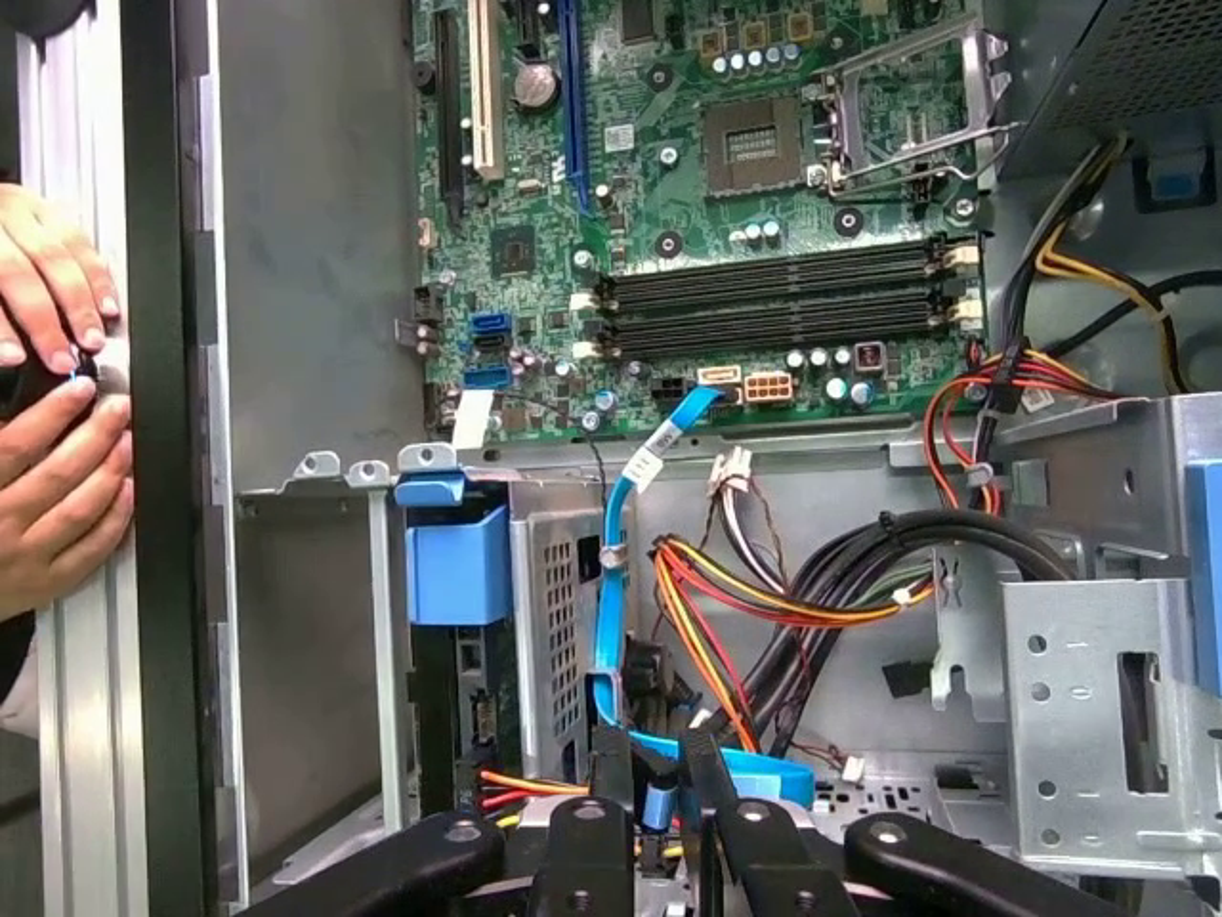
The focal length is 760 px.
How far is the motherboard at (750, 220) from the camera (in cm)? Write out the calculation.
Physical size: about 24.0 cm
Edges: (421, 220), (974, 220)
Size in pixels = 974 - 421 = 553 px
Depth = focal length * physical size / size in pixels = 760 * 24.0 / 553 = 33.0 cm
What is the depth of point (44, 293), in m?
0.388
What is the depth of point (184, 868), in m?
0.199
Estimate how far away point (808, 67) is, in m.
0.313
